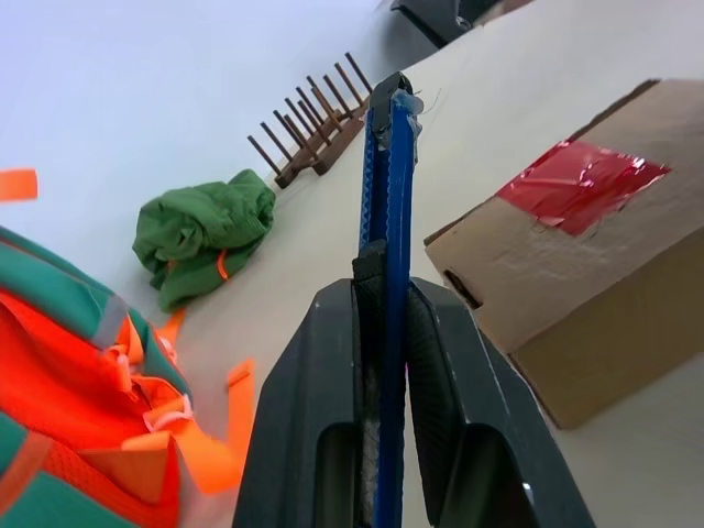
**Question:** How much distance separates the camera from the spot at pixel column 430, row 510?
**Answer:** about 7 cm

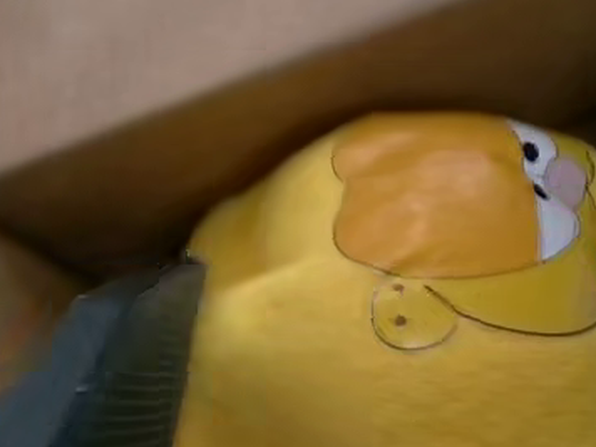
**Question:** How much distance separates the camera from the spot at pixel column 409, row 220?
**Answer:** about 10 cm

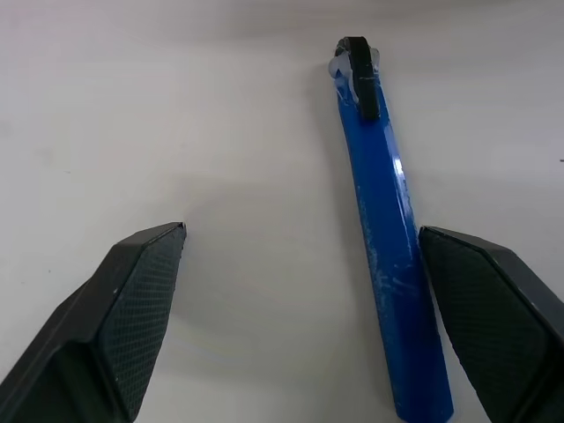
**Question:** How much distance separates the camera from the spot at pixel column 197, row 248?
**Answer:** about 10 cm

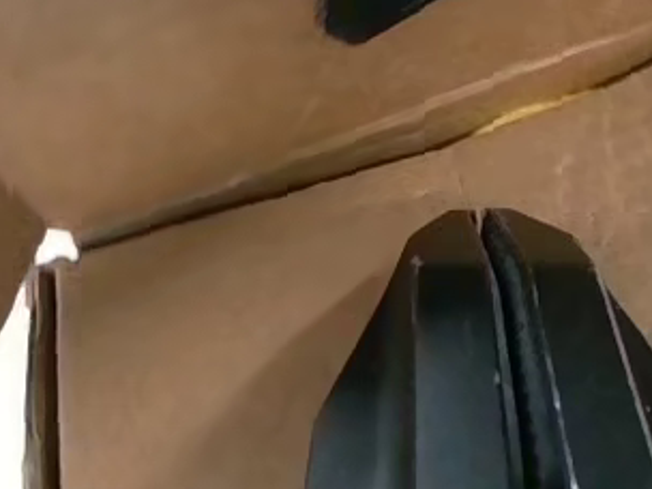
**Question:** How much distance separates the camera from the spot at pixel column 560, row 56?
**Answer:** about 12 cm

